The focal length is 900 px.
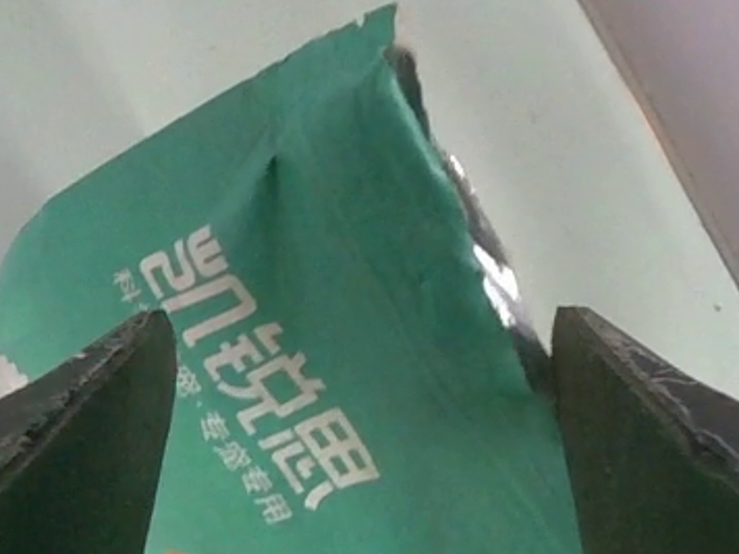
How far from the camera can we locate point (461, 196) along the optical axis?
14.5 cm

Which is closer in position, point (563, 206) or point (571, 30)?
point (563, 206)

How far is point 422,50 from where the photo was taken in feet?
2.081

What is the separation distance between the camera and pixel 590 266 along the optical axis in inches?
24.99

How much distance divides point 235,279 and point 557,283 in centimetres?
48.0

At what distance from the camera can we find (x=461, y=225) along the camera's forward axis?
0.472ft

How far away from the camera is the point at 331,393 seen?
0.548 ft

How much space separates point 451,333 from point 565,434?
0.026 metres

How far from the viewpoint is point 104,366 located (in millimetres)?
118

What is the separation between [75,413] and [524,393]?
0.254ft

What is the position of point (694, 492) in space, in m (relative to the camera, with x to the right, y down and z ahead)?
(0.031, 0.020, 0.085)

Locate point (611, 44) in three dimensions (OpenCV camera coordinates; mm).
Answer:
(204, -196, 742)

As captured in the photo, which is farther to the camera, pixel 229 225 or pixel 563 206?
pixel 563 206

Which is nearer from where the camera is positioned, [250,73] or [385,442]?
[385,442]

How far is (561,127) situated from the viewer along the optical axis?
66.9 centimetres

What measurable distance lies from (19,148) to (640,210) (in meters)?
0.439

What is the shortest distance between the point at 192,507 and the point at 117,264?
0.055m

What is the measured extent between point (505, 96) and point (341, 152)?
1.746 feet

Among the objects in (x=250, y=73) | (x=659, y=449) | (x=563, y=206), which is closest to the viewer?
(x=659, y=449)

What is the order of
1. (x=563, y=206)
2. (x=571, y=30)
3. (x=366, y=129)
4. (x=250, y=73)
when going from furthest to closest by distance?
(x=571, y=30), (x=563, y=206), (x=250, y=73), (x=366, y=129)

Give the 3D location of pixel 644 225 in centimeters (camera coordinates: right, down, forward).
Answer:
(20.7, -4.0, 67.1)

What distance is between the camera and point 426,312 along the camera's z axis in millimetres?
153

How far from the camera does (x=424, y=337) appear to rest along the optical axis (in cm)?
15.5
